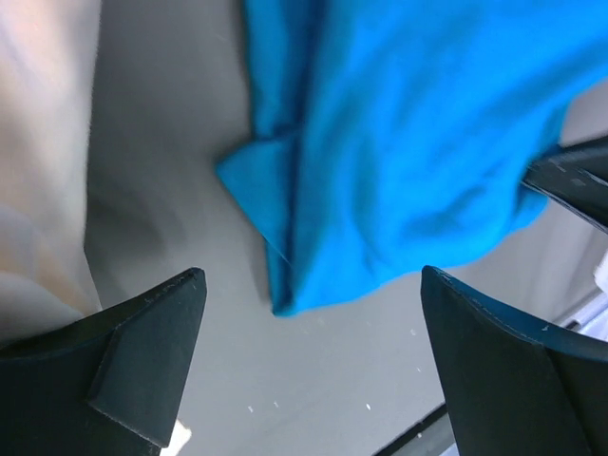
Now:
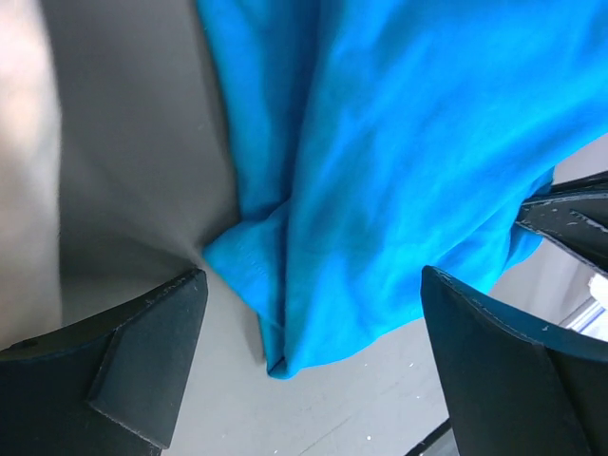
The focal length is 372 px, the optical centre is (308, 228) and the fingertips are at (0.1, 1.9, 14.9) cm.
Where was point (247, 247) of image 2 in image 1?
[258, 168]
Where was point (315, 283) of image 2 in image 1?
[322, 217]
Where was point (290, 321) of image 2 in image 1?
[297, 253]
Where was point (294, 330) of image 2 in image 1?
[302, 263]
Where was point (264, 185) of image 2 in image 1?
[277, 103]
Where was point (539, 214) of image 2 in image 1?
[547, 175]
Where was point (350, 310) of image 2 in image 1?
[355, 248]
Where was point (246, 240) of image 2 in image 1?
[258, 161]
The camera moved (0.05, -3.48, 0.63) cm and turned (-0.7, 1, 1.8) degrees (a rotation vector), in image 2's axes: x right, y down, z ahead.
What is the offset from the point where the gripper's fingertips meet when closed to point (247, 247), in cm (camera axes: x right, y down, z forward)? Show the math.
In image 1: (258, 168)
Lens distortion: small
Corrected for the turn = (258, 168) rotated by (0.7, -1, -1.8) degrees = (249, 165)
Shift in y = 165 − 247 = -82 px
Pixels from centre = 165 − 228 = -63 px
Depth = (focal length × move down − pixels from centre × move ahead) ÷ shift = (372 × (-3.48) − (-63) × 0.63) ÷ (-82) = (-1294.56 − (-39.69)) ÷ (-82) = -1254.87 ÷ (-82) = 15.3 cm
Right of the camera = (x − centre x) × depth ÷ focal length = (247 − 308) × 15.3 ÷ 372 = -2.5 cm
Down from the camera = (y − centre y) × depth ÷ focal length = (247 − 228) × 15.3 ÷ 372 = 0.8 cm
Offset = (right, down, depth) − fingertips = (-2.5, 0.8, 15.3) − (0.1, 1.9, 14.9) = (-2.6, -1.1, 0.4) cm
If I closed now, would that point be between the fingertips? maybe
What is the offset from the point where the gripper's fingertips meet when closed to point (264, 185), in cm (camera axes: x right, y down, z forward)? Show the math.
In image 1: (277, 103)
Lens distortion: small
Corrected for the turn = (277, 103) rotated by (0.7, -1, -1.8) degrees = (266, 99)
Shift in y = 99 − 185 = -86 px
Pixels from centre = 99 − 228 = -129 px
Depth = (focal length × move down − pixels from centre × move ahead) ÷ shift = (372 × (-3.48) − (-129) × 0.63) ÷ (-86) = (-1294.56 − (-81.27)) ÷ (-86) = -1213.29 ÷ (-86) = 14.1 cm
Right of the camera = (x − centre x) × depth ÷ focal length = (264 − 308) × 14.1 ÷ 372 = -1.7 cm
Down from the camera = (y − centre y) × depth ÷ focal length = (185 − 228) × 14.1 ÷ 372 = -1.6 cm
Offset = (right, down, depth) − fingertips = (-1.7, -1.6, 14.1) − (0.1, 1.9, 14.9) = (-1.8, -3.5, -0.8) cm
If I closed now, would that point be between the fingertips? no
